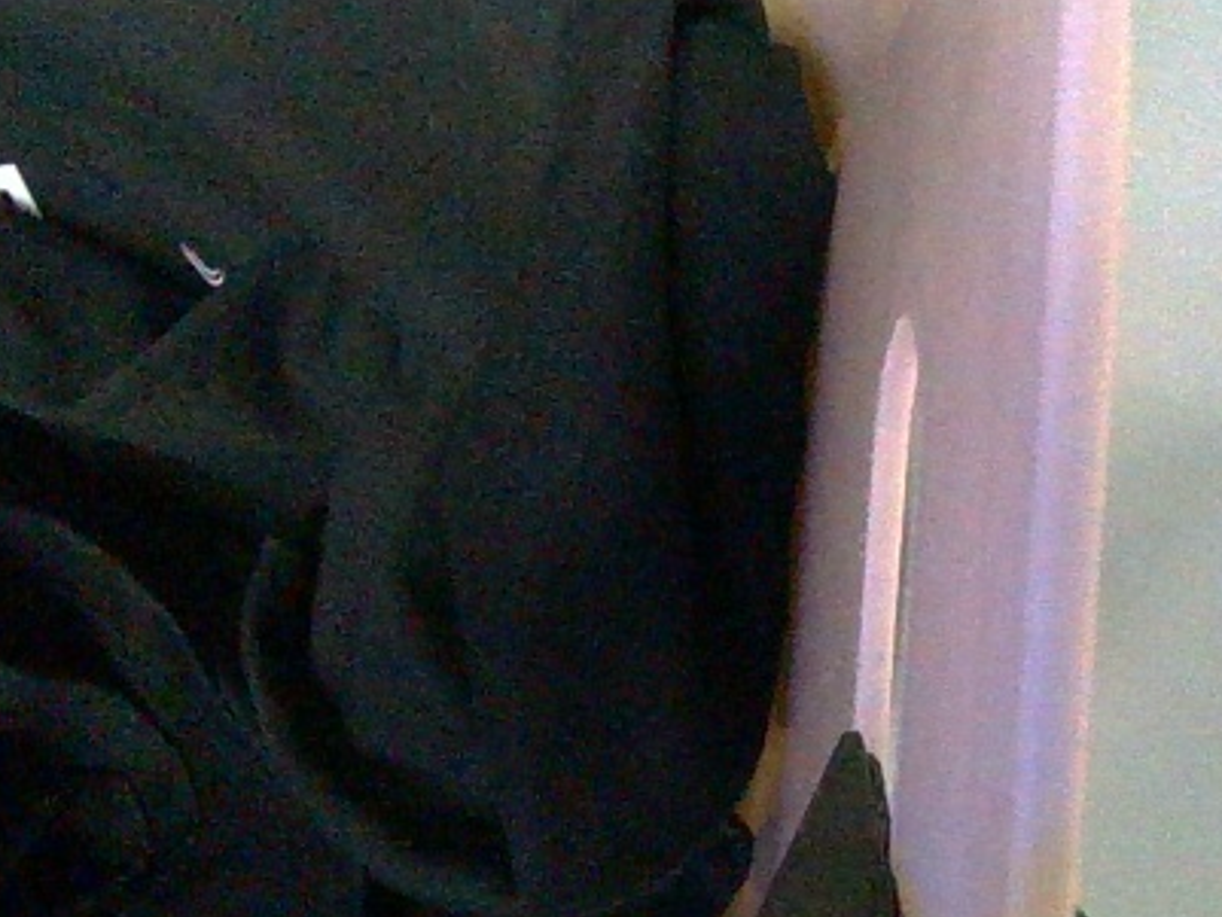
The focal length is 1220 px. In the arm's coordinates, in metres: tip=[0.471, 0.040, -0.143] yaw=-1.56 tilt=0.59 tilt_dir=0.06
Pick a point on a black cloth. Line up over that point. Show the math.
Black cloth: pixel (367, 415)
Where the gripper would land: (814, 642)
Error right in the picture ≈ -0.081 m
Error up in the picture ≈ 0.042 m
Picture right, in the arm's axes = (cos(yaw), sin(yaw)) = (cos(-1.56), sin(-1.56)) = (0.011, -1.000)
Picture up, in the arm's axes = (-sin(yaw), cos(yaw)) = (1.000, 0.011)
Move = error right × picture right + error up × picture up = -0.081 × (0.011, -1.000) + 0.042 × (1.000, 0.011) = (0.041, 0.081) m
Target = tip + move = (0.471, 0.040) + (0.041, 0.081) = (0.512, 0.121) m
Distance to move = √(0.041² + 0.081²) = 0.091 m
Already lined up (within 0.02 m)? 0.091 ≥ 0.02, so no
